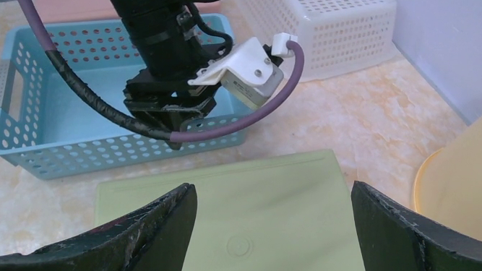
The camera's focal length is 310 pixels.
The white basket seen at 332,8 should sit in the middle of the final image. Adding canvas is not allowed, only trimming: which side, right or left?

left

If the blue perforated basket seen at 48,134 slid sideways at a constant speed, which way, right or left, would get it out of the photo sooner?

left

